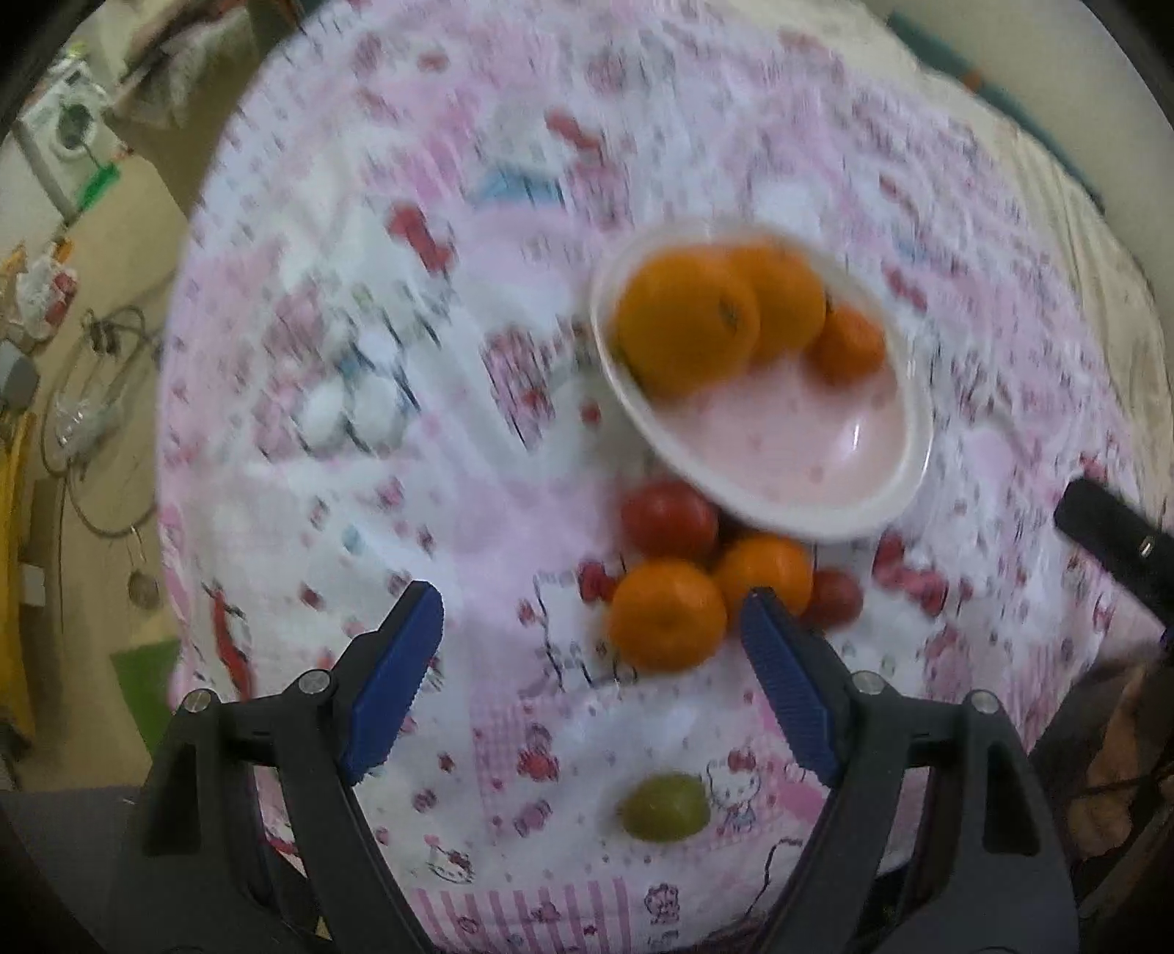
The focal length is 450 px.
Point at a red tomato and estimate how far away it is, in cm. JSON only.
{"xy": [670, 518], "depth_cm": 16.4}
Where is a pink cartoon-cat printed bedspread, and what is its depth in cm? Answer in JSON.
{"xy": [381, 308], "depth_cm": 17.0}
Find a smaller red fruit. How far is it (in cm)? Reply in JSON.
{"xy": [836, 595], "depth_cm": 17.0}
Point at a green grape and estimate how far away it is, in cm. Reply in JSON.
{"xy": [665, 807], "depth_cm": 12.5}
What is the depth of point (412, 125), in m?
0.22
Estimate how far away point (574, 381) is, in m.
0.19
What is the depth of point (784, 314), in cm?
19.2
